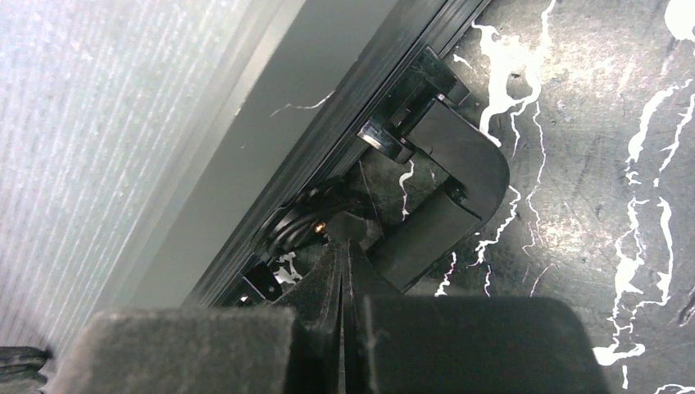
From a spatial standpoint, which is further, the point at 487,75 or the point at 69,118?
the point at 487,75

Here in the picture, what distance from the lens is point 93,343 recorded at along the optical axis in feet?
0.104

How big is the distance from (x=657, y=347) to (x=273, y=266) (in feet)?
0.610

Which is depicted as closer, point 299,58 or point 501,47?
point 299,58

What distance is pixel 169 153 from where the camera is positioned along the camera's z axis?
0.087 meters

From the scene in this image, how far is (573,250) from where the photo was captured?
0.491 ft

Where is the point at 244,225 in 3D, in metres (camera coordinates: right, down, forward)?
(-0.029, 0.007, 0.101)

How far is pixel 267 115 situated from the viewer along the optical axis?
3.06 inches

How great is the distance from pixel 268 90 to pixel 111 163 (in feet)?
0.176

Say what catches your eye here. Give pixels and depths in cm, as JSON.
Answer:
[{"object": "black rounded handle", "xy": [458, 163], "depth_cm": 13.0}]

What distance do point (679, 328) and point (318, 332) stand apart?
17.0 cm

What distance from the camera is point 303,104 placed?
78 millimetres

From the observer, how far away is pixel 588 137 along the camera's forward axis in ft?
0.452

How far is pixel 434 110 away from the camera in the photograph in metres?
0.119

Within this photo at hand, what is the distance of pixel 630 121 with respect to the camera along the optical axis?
132mm

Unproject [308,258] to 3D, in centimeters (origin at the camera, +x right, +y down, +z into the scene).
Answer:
(-2.2, 3.3, 20.1)

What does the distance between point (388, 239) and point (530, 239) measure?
0.203 feet
